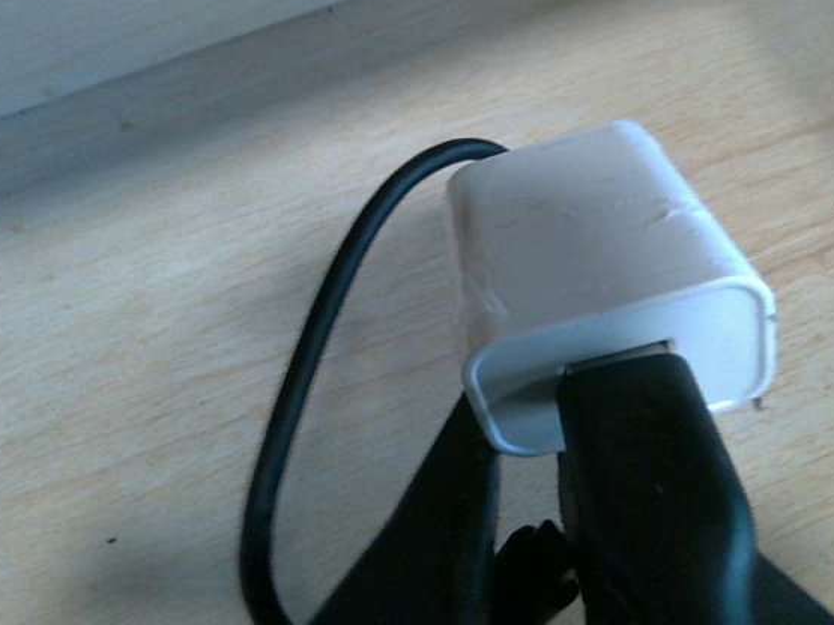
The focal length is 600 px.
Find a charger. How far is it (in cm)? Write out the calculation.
Location: (594, 250)
Endpoints: (463, 315), (740, 250)
Size in pixels = sqrt((740 - 463)^2 + (315 - 250)^2) = 285 px
True size ≈ 3.6 cm
Distance from the camera = focal length * true size / size in pixels = 600 * 3.6 / 285 = 7.6 cm
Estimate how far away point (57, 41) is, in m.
0.180
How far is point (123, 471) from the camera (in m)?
0.158
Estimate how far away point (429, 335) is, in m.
0.176
